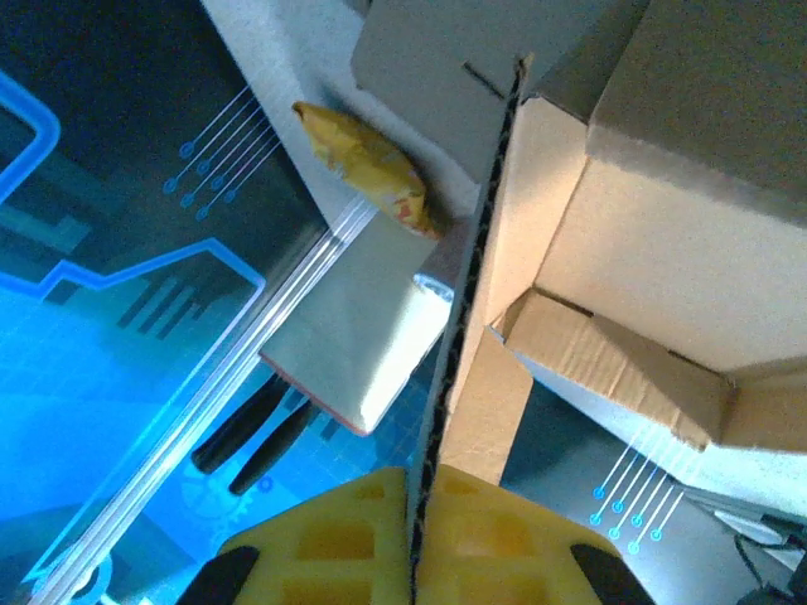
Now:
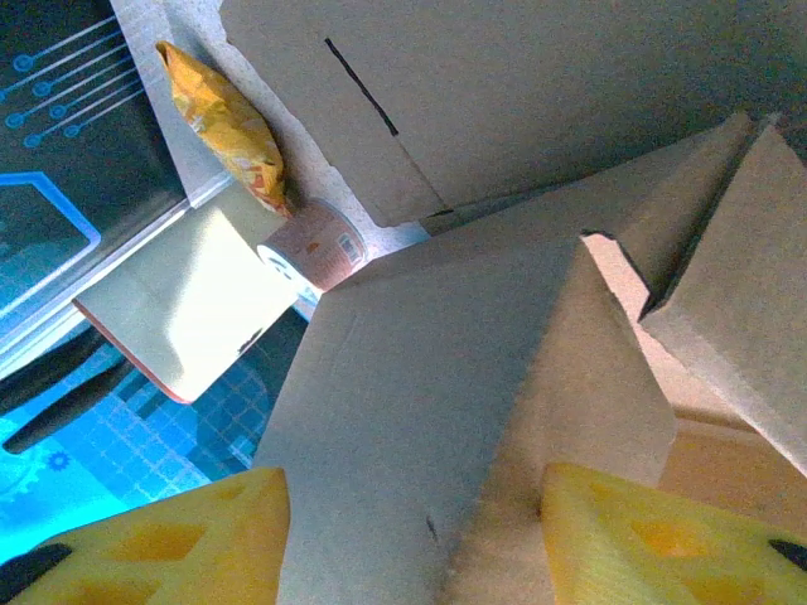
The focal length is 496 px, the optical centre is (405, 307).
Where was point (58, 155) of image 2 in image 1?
[223, 220]
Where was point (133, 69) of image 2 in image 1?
[269, 127]
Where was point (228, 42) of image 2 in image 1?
[358, 86]
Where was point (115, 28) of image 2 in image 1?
[249, 95]
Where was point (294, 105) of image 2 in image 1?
[432, 131]
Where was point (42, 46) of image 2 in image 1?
[198, 130]
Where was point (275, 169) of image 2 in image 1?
[421, 198]
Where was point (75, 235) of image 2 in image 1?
[244, 284]
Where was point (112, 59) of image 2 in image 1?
[251, 124]
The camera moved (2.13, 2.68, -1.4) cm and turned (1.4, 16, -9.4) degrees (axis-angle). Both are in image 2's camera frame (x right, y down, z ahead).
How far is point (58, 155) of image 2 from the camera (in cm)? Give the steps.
Same point in image 1: (223, 220)
Lens distortion: small
Without the rotation = (223, 220) rotated by (-1.4, -16, 9.4) degrees = (65, 175)
Disparity in y = 175 - 155 = 20 px
Pixels from centre = 175 - 307 = -132 px
Depth = (focal length * move down - pixels from centre * move ahead) / disparity = (496 * 2.68 - (-132) * (-1.4)) / 20 = (1329.28 - 184.8) / 20 = 1144.48 / 20 = 57.2 cm
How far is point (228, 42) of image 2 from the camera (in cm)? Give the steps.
Same point in image 1: (358, 86)
Lens distortion: small
Without the rotation = (358, 86) rotated by (-1.4, -16, 9.4) degrees = (252, 72)
Disparity in y = 72 - 42 = 30 px
Pixels from centre = 72 - 307 = -235 px
Depth = (focal length * move down - pixels from centre * move ahead) / disparity = (496 * 2.68 - (-235) * (-1.4)) / 30 = (1329.28 - 329) / 30 = 1000.28 / 30 = 33.3 cm
